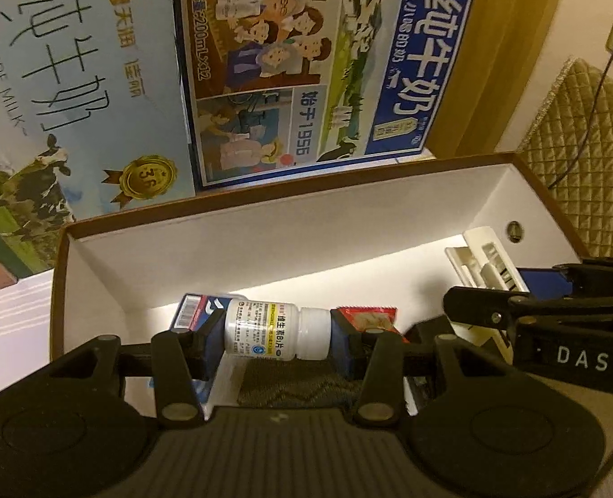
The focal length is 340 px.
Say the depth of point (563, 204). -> About 562 mm
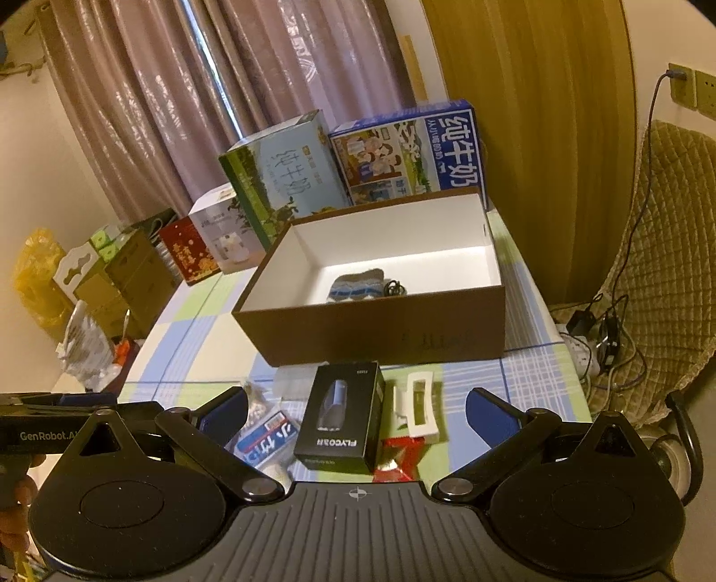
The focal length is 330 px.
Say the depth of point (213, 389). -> About 505 mm
